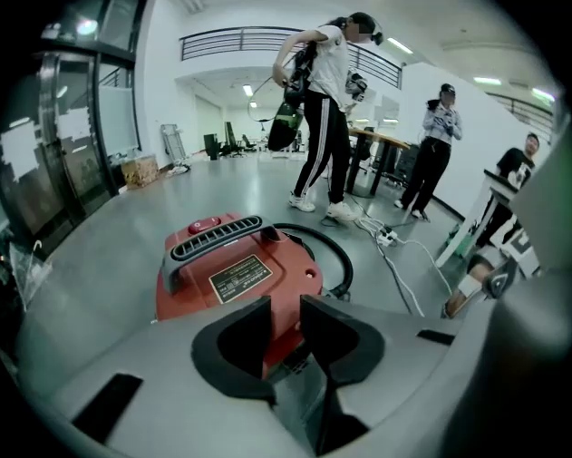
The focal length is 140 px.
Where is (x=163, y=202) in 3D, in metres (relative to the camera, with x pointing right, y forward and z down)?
(-1.380, 1.223, -0.298)

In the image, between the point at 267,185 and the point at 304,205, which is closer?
the point at 304,205

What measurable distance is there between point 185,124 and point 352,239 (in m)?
4.895

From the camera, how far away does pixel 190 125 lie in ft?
10.017

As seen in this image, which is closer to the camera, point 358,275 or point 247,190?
point 358,275

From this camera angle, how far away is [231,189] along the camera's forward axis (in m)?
1.600

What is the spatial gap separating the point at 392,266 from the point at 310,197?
1.079 meters

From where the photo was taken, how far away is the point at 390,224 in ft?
3.943

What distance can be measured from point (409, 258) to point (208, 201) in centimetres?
187.6

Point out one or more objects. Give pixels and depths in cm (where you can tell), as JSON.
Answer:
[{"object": "grey polished floor", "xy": [130, 225]}, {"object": "black carry handle", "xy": [215, 240]}, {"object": "black hose", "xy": [345, 258], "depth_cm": 76.4}]

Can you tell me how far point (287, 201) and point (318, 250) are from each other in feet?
2.344

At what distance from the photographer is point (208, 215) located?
1.093 metres

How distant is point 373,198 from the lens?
1.717 meters

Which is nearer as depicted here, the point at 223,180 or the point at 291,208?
the point at 291,208

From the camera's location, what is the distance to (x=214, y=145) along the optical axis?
13.302 feet

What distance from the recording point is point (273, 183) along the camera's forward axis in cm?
183.2

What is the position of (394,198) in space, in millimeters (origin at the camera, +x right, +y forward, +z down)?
(1797, 1890, -510)

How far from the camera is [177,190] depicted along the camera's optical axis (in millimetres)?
1521
